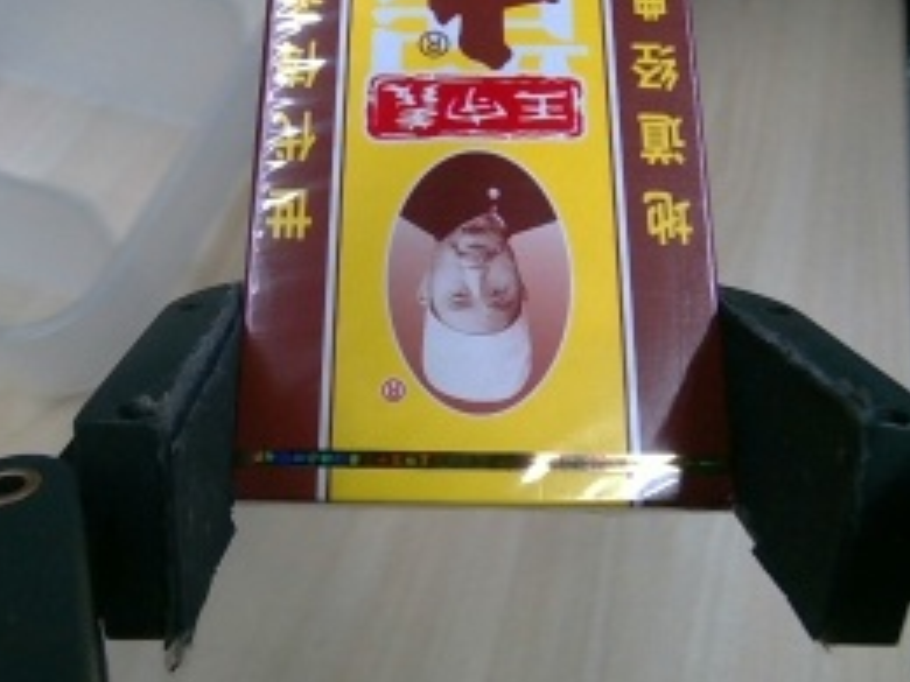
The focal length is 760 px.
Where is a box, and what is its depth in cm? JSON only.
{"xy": [481, 365], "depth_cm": 9.0}
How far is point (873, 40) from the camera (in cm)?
31.6
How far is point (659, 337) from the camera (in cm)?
9.1
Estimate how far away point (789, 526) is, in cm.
7.6
